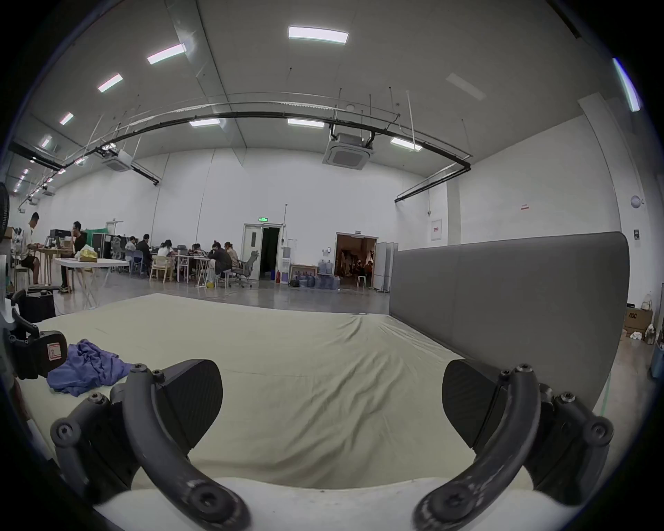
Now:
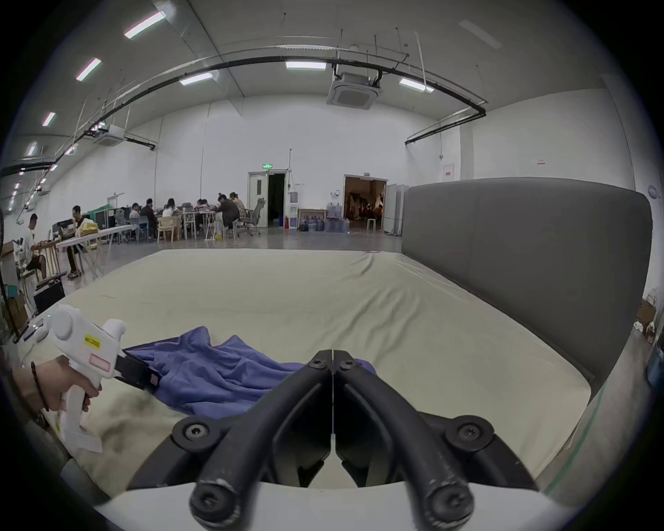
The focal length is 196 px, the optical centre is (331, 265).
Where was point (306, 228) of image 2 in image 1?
[297, 283]
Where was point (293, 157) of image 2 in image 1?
[288, 212]
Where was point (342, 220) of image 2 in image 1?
[332, 277]
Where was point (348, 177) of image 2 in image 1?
[339, 235]
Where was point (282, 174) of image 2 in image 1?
[277, 229]
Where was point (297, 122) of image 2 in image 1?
[294, 178]
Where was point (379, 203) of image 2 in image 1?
[369, 260]
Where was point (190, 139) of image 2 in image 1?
[192, 181]
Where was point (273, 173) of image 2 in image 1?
[268, 227]
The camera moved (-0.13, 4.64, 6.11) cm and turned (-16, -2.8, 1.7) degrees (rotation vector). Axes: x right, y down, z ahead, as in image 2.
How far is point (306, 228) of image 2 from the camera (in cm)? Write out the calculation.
In image 1: (297, 283)
Lens distortion: small
Without the rotation = (297, 283) rotated by (16, 2.8, -1.7) degrees = (306, 229)
Shift in y = 229 − 228 = 1 px, too small to triangulate
Depth by eye ≈ 640.1 cm
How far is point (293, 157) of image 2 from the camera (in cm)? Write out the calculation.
In image 1: (288, 212)
Lens distortion: too large to triangulate
Depth by eye ≈ 624.3 cm
